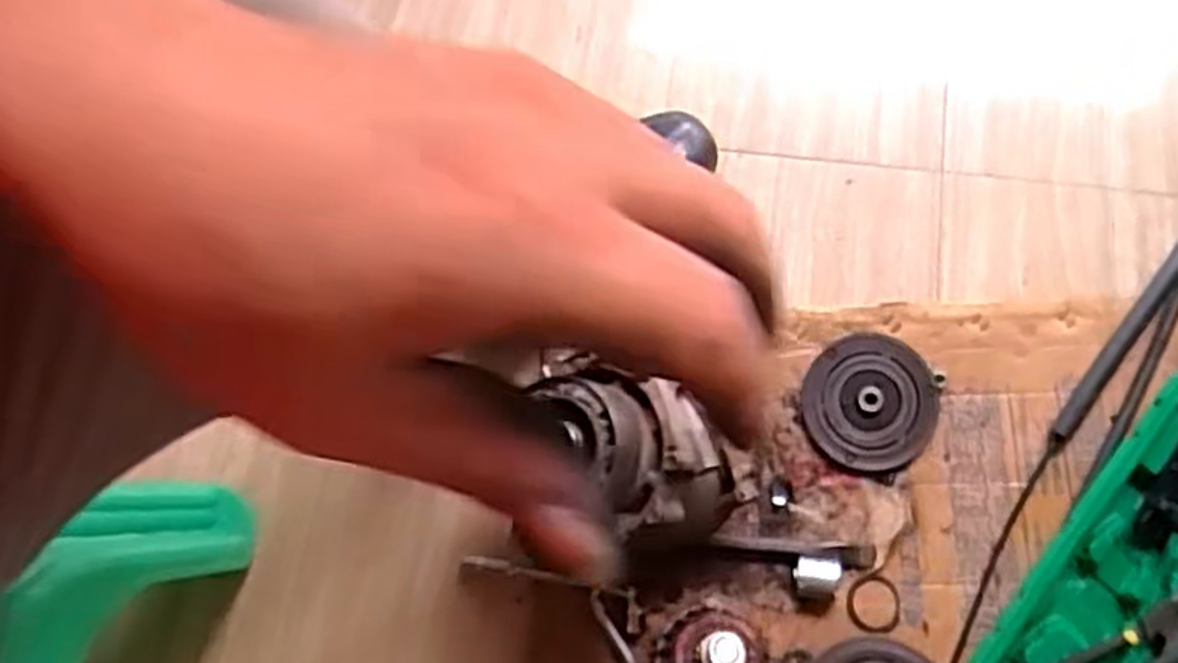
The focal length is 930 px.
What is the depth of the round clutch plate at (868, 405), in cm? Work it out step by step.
Edge pixels: (868, 332), (868, 478)
Physical span ≈ 11.5 cm
Span in the image = 478 - 332 = 146 px
Depth = focal length · physical span / span in the image = 930 · 11.5 / 146 = 73.3 cm
